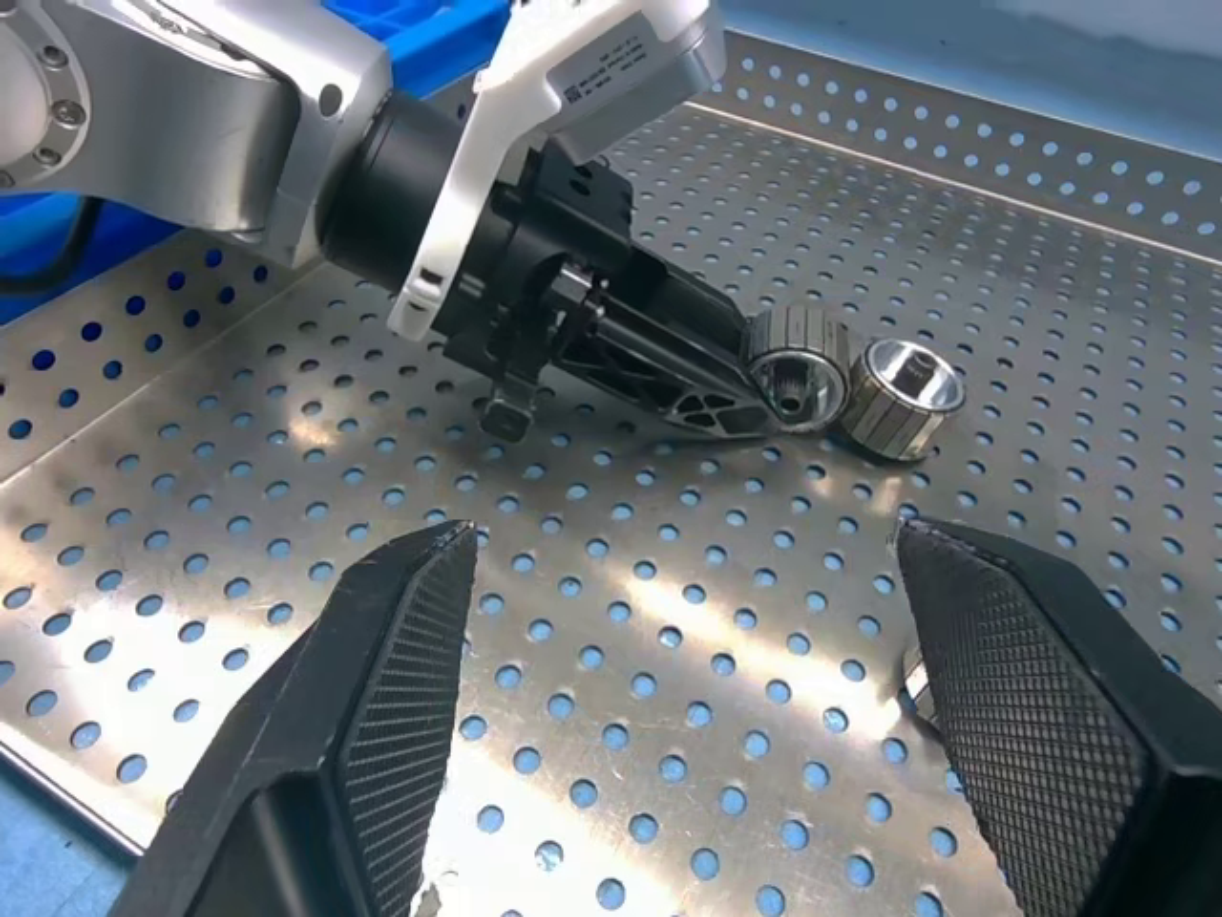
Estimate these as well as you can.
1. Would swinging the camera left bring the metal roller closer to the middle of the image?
No
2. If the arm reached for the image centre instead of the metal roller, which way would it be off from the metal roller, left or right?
Left
